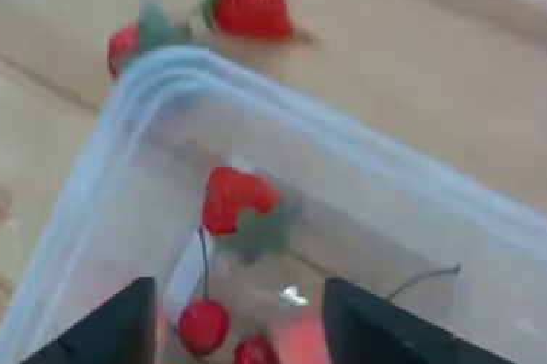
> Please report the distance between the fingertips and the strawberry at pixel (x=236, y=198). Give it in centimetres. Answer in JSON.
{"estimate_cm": 8.2}
